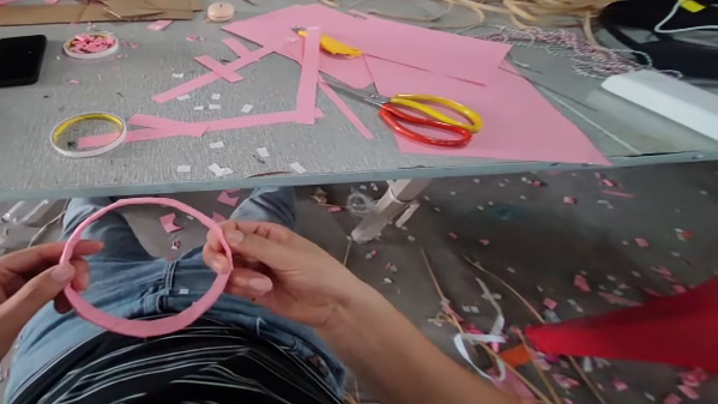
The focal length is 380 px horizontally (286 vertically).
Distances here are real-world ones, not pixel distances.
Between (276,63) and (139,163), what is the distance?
30.0 centimetres

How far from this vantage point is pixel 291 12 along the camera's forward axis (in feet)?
2.164

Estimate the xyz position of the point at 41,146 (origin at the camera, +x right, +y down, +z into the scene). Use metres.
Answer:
(-0.338, -0.061, 0.337)

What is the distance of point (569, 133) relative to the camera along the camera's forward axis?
57.2 centimetres

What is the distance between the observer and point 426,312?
4.278 feet

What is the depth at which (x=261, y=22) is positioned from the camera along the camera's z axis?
0.610 meters

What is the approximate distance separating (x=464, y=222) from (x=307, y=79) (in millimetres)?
1179

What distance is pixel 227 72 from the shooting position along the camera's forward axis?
0.490m

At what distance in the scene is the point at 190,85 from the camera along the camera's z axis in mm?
454

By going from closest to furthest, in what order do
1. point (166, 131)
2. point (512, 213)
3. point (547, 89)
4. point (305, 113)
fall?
point (166, 131), point (305, 113), point (547, 89), point (512, 213)

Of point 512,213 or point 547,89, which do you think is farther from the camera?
point 512,213

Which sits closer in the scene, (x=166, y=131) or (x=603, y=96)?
(x=166, y=131)

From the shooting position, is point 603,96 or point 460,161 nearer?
point 460,161

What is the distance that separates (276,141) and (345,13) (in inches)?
18.53

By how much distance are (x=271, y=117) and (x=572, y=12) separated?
733 millimetres

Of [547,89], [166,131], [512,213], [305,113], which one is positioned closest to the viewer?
[166,131]

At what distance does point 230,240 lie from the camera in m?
0.301

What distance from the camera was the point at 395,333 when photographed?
1.177 feet

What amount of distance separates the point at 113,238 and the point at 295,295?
0.441 m

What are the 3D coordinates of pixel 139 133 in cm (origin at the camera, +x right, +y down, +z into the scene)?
(-23.9, -8.9, 38.4)

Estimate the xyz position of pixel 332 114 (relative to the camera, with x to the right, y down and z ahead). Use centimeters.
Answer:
(-2.4, -13.7, 48.2)

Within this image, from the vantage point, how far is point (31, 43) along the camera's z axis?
0.427m

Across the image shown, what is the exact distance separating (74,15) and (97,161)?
1.570ft
